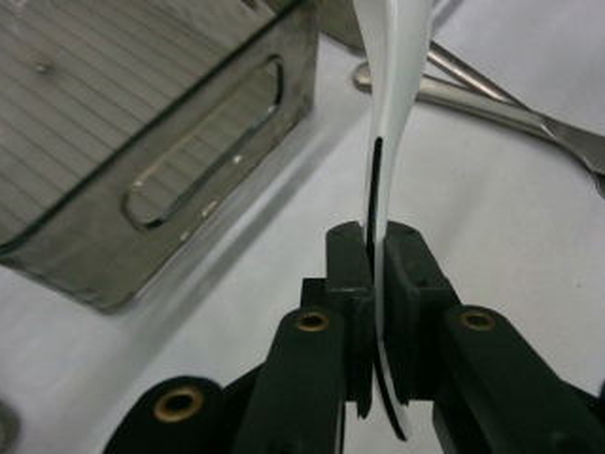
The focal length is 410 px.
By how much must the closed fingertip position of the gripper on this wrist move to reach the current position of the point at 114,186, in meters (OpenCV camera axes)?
(-0.076, -0.020, 0.017)

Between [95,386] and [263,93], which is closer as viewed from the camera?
[95,386]

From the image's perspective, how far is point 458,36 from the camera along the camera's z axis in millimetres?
254

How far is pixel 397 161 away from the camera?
0.215m

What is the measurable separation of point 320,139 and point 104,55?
0.132 m

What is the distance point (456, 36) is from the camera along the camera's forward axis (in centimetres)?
25.4

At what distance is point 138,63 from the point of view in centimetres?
23.7

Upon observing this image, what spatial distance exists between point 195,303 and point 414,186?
0.396 ft

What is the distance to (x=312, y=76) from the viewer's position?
0.659ft

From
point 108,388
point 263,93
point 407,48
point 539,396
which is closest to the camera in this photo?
point 539,396

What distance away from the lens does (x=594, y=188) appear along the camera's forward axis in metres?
0.209

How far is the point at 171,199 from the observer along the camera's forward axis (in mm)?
201

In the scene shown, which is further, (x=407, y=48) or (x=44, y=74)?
(x=44, y=74)

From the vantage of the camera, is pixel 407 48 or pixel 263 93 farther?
pixel 263 93

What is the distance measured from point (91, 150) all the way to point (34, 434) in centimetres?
12.7

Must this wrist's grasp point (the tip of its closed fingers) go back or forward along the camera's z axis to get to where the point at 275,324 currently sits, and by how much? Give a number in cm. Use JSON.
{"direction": "forward", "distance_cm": 6.8}

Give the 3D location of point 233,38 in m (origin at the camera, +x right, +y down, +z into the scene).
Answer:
(-0.038, -0.106, 0.235)

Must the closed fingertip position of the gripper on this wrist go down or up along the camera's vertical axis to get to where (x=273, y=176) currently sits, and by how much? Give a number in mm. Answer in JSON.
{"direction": "up", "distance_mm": 33}

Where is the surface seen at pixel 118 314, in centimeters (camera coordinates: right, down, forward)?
(-7.8, 3.8, 18.1)

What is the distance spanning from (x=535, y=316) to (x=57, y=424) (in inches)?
8.05

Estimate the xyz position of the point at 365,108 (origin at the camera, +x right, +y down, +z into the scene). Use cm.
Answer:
(3.6, -6.7, 22.9)

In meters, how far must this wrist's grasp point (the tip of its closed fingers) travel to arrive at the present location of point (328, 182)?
0.102

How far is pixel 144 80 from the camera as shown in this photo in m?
0.232

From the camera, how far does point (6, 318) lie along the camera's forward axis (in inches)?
7.11

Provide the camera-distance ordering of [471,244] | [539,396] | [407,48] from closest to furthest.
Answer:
[539,396] → [407,48] → [471,244]

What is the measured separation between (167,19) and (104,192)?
6.73 inches

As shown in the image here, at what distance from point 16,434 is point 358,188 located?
0.173 m
